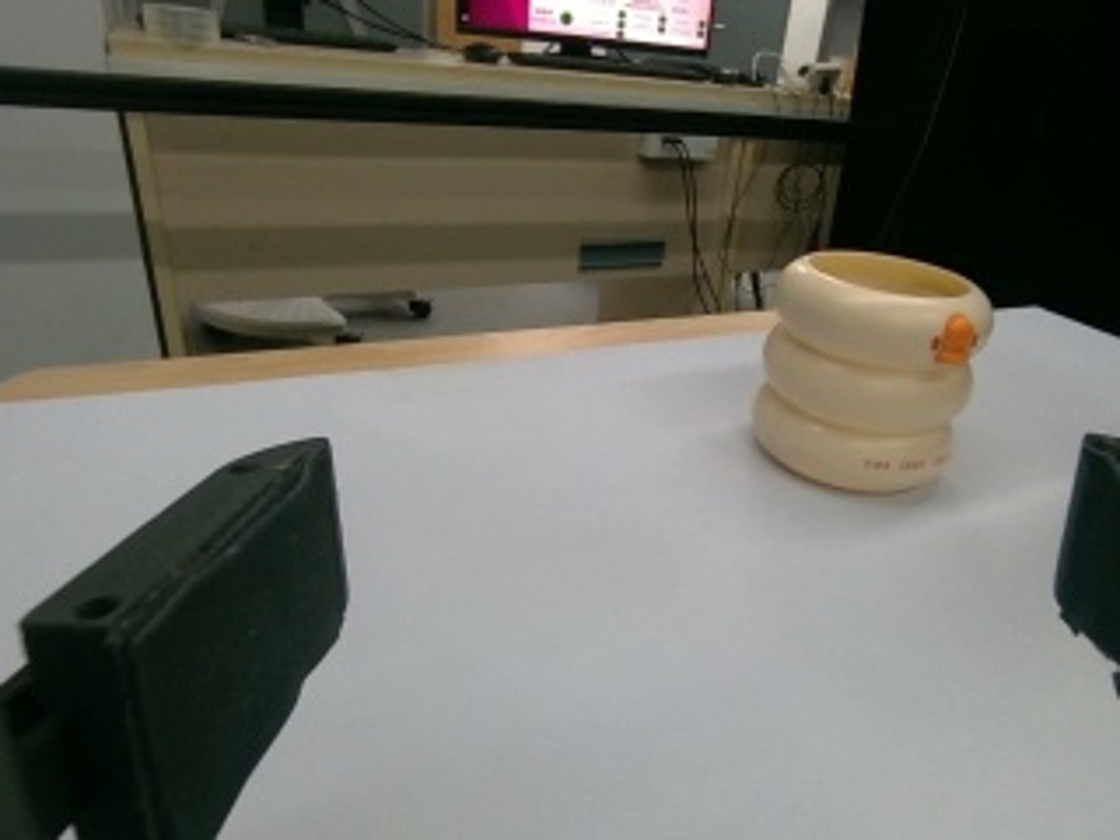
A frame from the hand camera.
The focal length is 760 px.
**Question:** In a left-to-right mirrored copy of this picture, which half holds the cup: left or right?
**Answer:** Left

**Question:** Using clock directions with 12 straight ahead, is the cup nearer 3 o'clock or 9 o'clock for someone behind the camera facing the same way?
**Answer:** 3 o'clock

